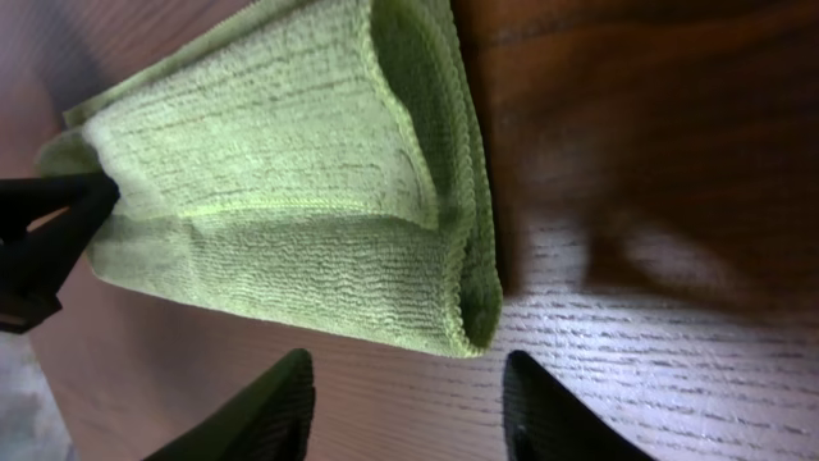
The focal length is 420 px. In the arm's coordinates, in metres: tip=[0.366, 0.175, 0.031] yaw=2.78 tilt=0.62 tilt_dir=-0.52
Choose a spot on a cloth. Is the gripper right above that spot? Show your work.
Cloth: pixel (286, 145)
Going straight down, the gripper lands at: (454, 334)
Offset right in the image: about -0.065 m
Offset up in the image: about 0.045 m
Image right, in the arm's axes = (cos(yaw), sin(yaw)) = (cos(2.78), sin(2.78)) = (-0.935, 0.354)
Image up, in the arm's axes = (-sin(yaw), cos(yaw)) = (-0.354, -0.935)
Move = offset right * image right + offset up * image up = -0.065 * (-0.935, 0.354) + 0.045 * (-0.354, -0.935) = (0.045, -0.065) m
Goal = tip + move = (0.366, 0.175) + (0.045, -0.065) = (0.411, 0.110) m
Length of the move = sqrt(0.045^2 + (-0.065)^2) = 0.079 m
Lined up (within 0.02 m)? 0.079 >= 0.02, so no
